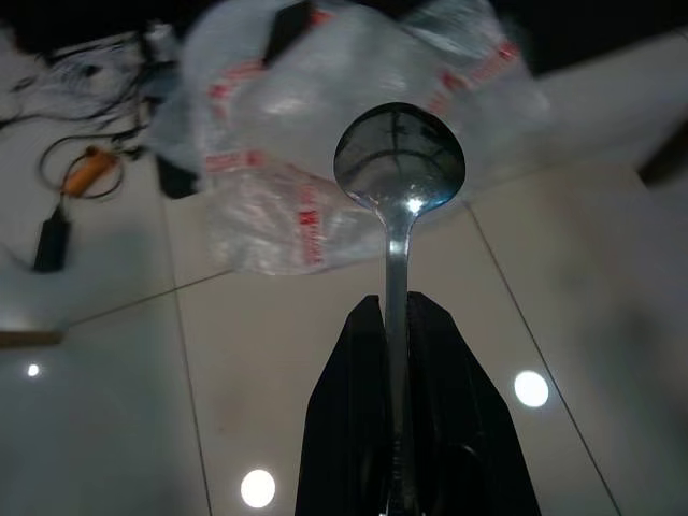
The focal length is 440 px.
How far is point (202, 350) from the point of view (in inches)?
30.23

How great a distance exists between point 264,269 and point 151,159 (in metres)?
0.361

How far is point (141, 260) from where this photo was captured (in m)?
0.834

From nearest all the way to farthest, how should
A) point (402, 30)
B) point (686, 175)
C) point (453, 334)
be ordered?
1. point (453, 334)
2. point (402, 30)
3. point (686, 175)

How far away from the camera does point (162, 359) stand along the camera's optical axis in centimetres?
77.9

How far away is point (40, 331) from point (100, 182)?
1.026 ft

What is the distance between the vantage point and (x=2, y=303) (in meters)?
0.848

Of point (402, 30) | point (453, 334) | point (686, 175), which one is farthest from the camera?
point (686, 175)

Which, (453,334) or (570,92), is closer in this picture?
(453,334)

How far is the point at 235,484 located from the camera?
2.230ft

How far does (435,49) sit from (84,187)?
752mm

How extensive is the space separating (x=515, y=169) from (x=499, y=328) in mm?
302

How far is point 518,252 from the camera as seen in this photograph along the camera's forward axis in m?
0.767

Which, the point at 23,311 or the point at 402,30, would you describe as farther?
the point at 23,311

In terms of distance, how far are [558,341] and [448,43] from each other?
573mm

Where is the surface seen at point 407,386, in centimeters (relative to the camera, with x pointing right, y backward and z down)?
(1.2, -8.0, 2.4)

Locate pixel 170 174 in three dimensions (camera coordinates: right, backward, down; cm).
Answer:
(-35.1, -87.5, -15.8)

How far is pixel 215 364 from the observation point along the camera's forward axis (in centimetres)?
75.6

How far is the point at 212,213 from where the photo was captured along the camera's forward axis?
822 millimetres

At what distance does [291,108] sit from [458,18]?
0.455 m

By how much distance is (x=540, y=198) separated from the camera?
0.800 meters

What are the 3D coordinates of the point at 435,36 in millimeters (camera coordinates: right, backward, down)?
(173, -821, -411)
